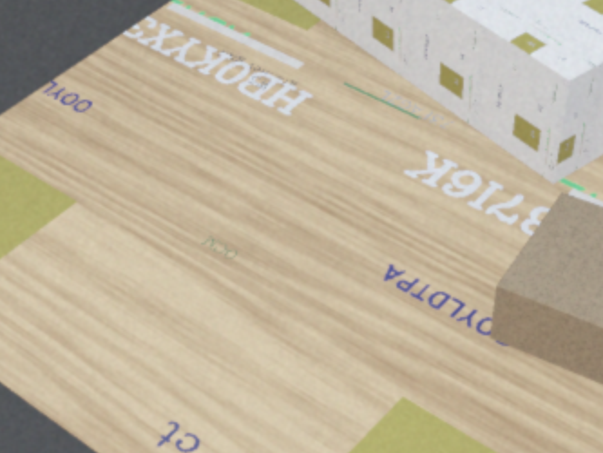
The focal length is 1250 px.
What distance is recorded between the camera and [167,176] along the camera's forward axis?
636 mm

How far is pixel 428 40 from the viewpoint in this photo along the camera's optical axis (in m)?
0.655

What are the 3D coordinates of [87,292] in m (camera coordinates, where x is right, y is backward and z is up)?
(-0.099, -0.579, -0.031)

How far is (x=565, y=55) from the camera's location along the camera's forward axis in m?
0.592

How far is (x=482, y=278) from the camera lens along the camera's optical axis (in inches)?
22.79

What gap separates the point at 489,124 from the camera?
2.111 ft

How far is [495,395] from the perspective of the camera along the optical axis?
529 millimetres

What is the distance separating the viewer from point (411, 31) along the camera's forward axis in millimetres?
663

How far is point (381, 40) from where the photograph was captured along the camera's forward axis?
690 millimetres

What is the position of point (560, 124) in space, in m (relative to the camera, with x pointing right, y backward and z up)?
(0.122, -0.598, 0.048)

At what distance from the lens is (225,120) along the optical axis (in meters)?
0.668
